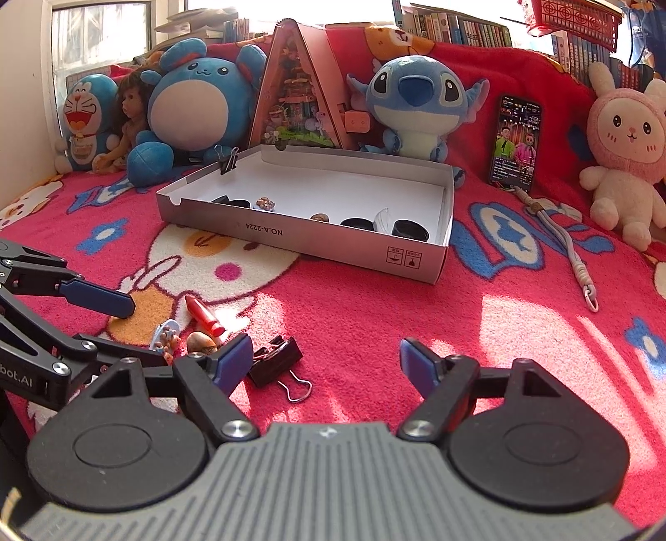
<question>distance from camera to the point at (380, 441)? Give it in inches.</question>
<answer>2.0</answer>
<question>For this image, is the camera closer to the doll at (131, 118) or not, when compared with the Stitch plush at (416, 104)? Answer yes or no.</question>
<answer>no</answer>
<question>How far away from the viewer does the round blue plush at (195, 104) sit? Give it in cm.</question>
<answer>42.0</answer>
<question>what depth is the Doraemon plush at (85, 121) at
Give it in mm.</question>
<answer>482</answer>
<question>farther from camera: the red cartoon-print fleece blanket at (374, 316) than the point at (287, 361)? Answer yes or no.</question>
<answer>yes</answer>
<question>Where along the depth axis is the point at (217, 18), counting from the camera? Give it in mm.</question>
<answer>480</answer>
